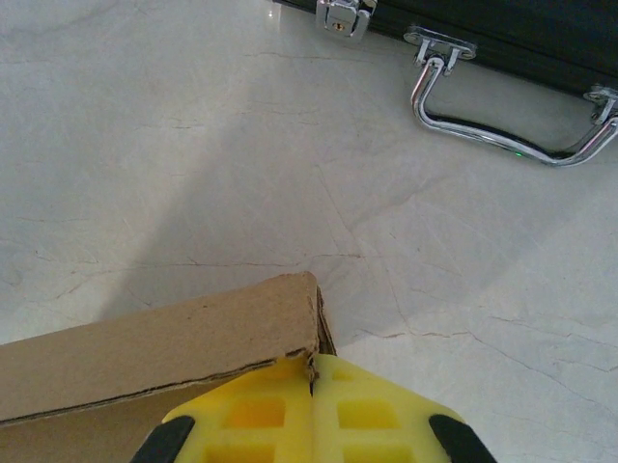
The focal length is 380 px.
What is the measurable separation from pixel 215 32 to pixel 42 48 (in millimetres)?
100

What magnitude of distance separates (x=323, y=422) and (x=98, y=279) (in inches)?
8.28

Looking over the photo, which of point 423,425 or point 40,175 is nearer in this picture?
point 423,425

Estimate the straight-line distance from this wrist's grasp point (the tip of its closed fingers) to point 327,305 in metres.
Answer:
0.137

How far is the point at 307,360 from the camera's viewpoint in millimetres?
83

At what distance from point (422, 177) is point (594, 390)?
0.171 m

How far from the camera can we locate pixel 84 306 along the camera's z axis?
23.1cm

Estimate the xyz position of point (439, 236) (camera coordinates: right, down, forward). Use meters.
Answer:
(0.080, 0.002, 0.223)

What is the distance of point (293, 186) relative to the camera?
22.1 cm

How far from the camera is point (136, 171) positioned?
0.725 feet

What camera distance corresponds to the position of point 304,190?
221mm

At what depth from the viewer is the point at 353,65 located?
21.2 centimetres

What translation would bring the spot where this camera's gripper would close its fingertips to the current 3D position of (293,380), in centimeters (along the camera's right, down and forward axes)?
(-0.4, -0.5, -1.6)

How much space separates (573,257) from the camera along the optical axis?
22.3cm

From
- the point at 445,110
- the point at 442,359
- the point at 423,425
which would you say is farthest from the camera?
the point at 442,359

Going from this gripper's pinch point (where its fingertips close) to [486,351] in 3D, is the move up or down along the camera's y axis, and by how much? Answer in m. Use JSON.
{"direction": "down", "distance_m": 0.038}

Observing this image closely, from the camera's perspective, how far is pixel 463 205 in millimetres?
220

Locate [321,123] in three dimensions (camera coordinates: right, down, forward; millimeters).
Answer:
(9, -62, 216)

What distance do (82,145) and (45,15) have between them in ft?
0.240

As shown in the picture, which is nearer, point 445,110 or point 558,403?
point 445,110

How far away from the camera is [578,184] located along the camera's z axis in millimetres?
218

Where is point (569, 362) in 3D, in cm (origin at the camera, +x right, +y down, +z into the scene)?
(16.2, 7.9, 23.0)

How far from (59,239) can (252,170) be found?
125mm

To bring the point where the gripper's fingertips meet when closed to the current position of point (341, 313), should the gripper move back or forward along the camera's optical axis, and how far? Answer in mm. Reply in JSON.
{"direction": "forward", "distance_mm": 136}

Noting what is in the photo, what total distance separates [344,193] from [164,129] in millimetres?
110

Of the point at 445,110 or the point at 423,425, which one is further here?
the point at 445,110

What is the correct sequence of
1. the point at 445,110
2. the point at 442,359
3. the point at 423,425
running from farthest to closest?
1. the point at 442,359
2. the point at 445,110
3. the point at 423,425
